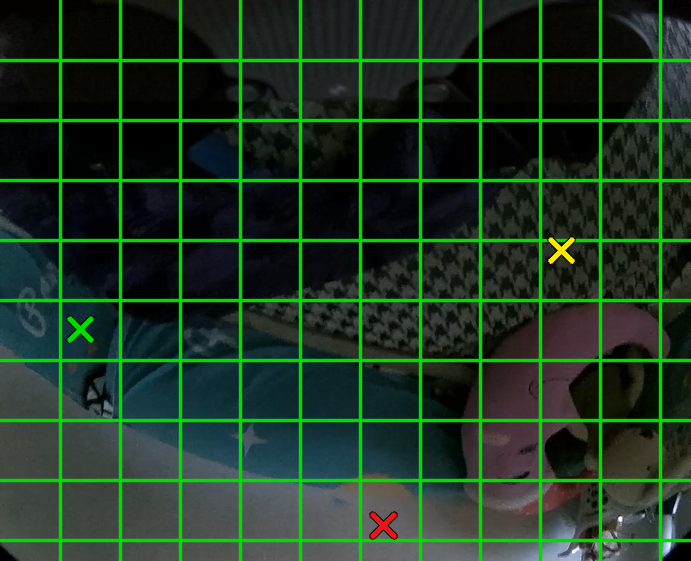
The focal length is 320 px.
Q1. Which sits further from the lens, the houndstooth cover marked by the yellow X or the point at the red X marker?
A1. the point at the red X marker

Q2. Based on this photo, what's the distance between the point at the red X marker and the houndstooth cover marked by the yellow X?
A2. approx. 17.4 inches

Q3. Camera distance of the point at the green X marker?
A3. approx. 12.5 inches

